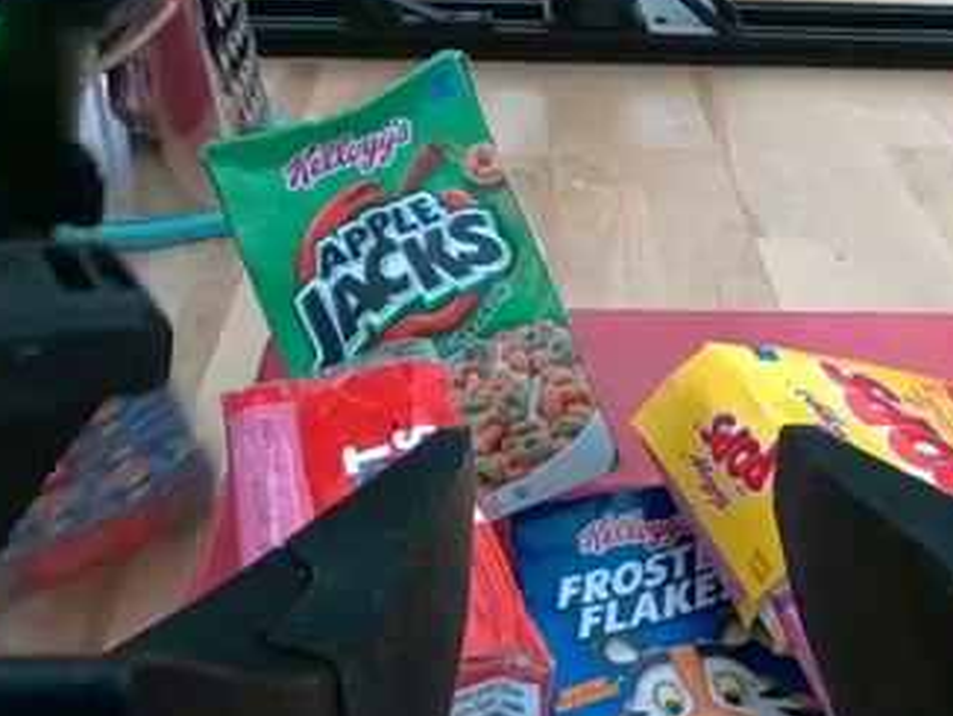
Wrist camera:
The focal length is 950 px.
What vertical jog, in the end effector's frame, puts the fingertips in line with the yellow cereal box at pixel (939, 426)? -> 66 millimetres down.
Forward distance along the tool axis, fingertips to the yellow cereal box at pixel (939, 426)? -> 132 millimetres.
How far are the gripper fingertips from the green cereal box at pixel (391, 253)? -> 148 millimetres.
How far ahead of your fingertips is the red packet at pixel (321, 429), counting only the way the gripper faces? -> 55 millimetres.
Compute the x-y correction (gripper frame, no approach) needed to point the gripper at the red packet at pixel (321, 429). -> 48 millimetres left, 25 millimetres down.
